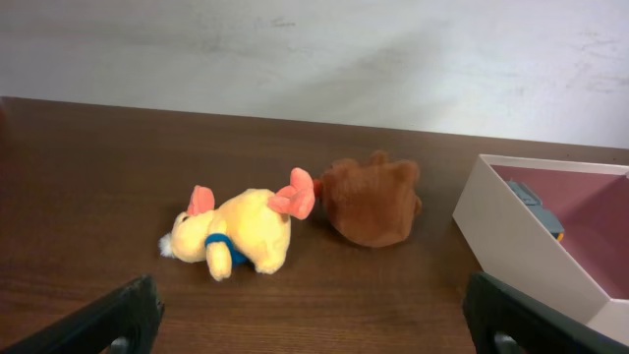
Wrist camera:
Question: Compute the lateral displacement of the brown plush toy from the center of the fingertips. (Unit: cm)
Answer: 5.1 cm right

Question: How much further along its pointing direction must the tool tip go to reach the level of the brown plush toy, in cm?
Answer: 21.8 cm

